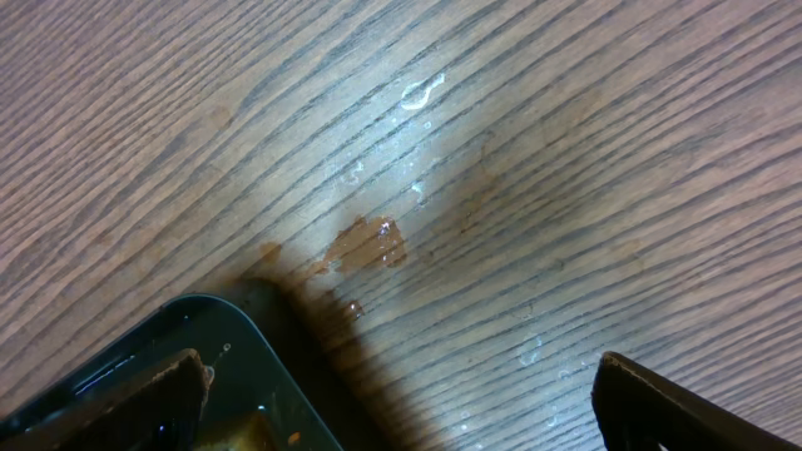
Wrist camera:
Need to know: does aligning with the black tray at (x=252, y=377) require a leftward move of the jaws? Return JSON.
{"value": true}
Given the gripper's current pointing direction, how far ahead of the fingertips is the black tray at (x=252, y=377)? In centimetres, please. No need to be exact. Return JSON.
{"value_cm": 7}
